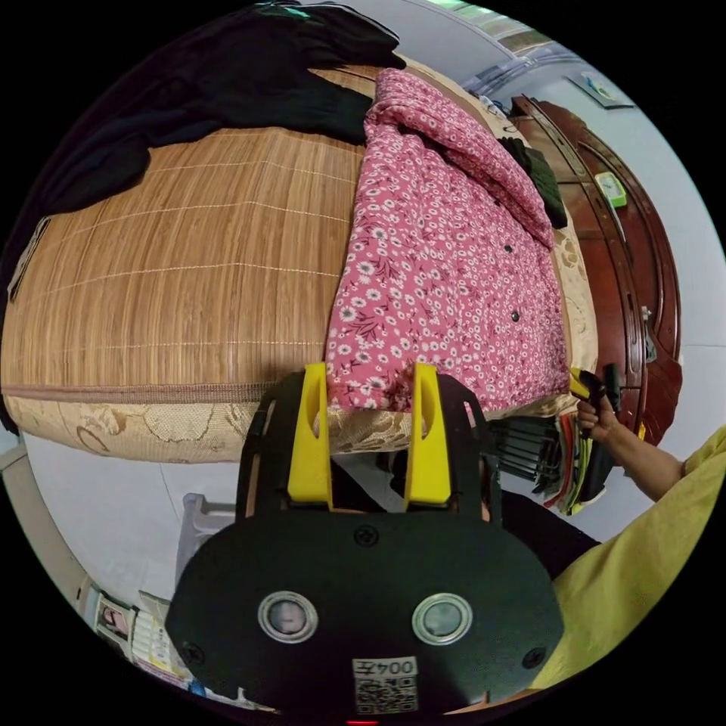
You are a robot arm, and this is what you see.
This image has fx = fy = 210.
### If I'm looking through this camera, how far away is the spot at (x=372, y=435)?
34.4 cm

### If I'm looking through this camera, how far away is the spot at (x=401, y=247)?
27.3 cm

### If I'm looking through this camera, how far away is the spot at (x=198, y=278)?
20.3 cm

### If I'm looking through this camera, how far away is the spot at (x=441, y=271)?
32.1 cm

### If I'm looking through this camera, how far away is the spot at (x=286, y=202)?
25.0 cm

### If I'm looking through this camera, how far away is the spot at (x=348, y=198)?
29.6 cm

